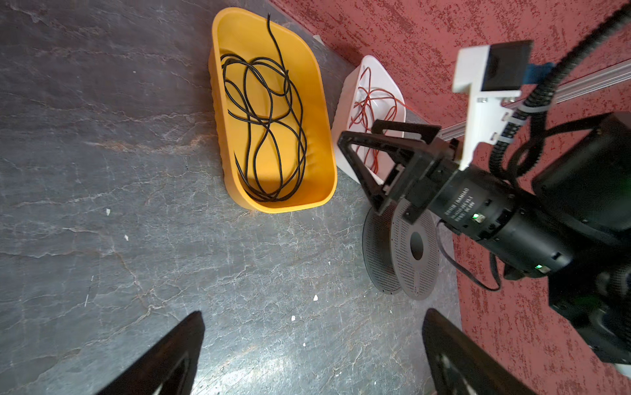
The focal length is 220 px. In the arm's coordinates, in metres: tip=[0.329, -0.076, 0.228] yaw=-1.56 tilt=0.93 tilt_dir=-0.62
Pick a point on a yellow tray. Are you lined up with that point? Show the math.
Yellow tray: at (242, 37)
Going straight down, the gripper lands at: (194, 279)
Offset right in the picture ≈ 0.019 m
Offset up in the picture ≈ 0.303 m
Picture right, in the arm's axes = (cos(yaw), sin(yaw)) = (cos(-1.56), sin(-1.56)) = (0.011, -1.000)
Picture up, in the arm's axes = (-sin(yaw), cos(yaw)) = (1.000, 0.011)
Move = offset right · picture right + offset up · picture up = 0.019 · (0.011, -1.000) + 0.303 · (1.000, 0.011) = (0.303, -0.016) m
Goal = tip + move = (0.329, -0.076) + (0.303, -0.016) = (0.632, -0.092) m
Distance to move = √(0.303² + (-0.016)²) = 0.303 m
Lined up (within 0.02 m)? 0.303 ≥ 0.02, so no
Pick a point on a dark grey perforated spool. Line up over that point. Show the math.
Dark grey perforated spool: at (417, 272)
Going straight down, the gripper lands at: (194, 279)
Offset right in the picture ≈ 0.396 m
Offset up in the picture ≈ -0.009 m, after correcting for the viewing angle (in raw pixels, the point is above the landing spot)
Picture right, in the arm's axes = (cos(yaw), sin(yaw)) = (cos(-1.56), sin(-1.56)) = (0.011, -1.000)
Picture up, in the arm's axes = (-sin(yaw), cos(yaw)) = (1.000, 0.011)
Move = offset right · picture right + offset up · picture up = 0.396 · (0.011, -1.000) + (-0.009) · (1.000, 0.011) = (-0.005, -0.396) m
Goal = tip + move = (0.329, -0.076) + (-0.005, -0.396) = (0.324, -0.472) m
Distance to move = √((-0.005)² + (-0.396)²) = 0.396 m
Lined up to begin with (within 0.02 m)? 0.396 ≥ 0.02, so no
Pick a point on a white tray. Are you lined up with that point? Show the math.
White tray: at (351, 95)
Going straight down, the gripper lands at: (194, 279)
Offset right in the picture ≈ 0.217 m
Offset up in the picture ≈ 0.291 m
Picture right, in the arm's axes = (cos(yaw), sin(yaw)) = (cos(-1.56), sin(-1.56)) = (0.011, -1.000)
Picture up, in the arm's axes = (-sin(yaw), cos(yaw)) = (1.000, 0.011)
Move = offset right · picture right + offset up · picture up = 0.217 · (0.011, -1.000) + 0.291 · (1.000, 0.011) = (0.293, -0.214) m
Goal = tip + move = (0.329, -0.076) + (0.293, -0.214) = (0.622, -0.290) m
Distance to move = √(0.293² + (-0.214)²) = 0.363 m
Lined up (within 0.02 m)? 0.363 ≥ 0.02, so no
